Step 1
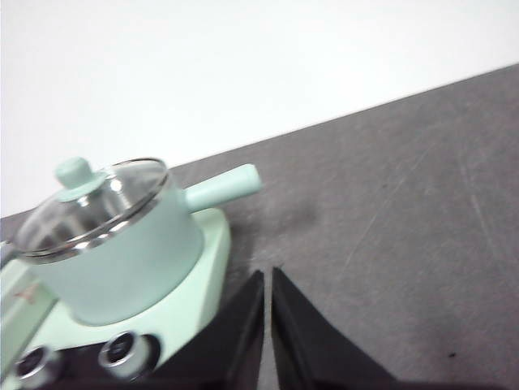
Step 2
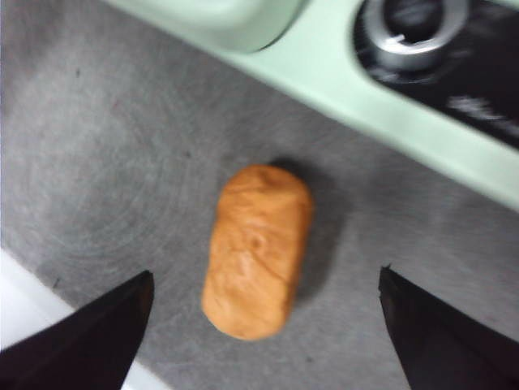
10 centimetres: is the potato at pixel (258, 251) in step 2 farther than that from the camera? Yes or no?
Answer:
Yes
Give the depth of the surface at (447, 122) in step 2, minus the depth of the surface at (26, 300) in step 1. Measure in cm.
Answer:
-22 centimetres
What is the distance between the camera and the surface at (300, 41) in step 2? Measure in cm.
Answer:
17 centimetres
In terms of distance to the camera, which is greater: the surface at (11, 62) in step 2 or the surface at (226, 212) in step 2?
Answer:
The surface at (11, 62) in step 2
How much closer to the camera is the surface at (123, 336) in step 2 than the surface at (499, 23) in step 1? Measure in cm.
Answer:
52 centimetres
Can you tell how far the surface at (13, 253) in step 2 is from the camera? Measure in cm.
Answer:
29 centimetres
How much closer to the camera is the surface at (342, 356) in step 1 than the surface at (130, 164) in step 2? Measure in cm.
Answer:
19 centimetres
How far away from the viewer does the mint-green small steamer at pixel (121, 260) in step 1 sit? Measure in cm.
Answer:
32 centimetres
